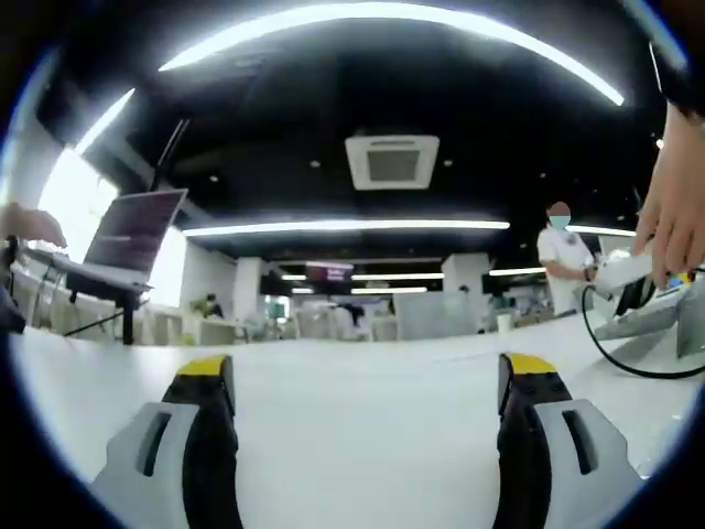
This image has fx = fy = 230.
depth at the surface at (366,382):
0.27 m
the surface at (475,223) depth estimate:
3.70 m
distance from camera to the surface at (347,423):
0.14 m
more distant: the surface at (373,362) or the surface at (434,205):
the surface at (434,205)
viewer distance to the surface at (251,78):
1.52 m
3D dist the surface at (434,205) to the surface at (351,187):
1.29 m
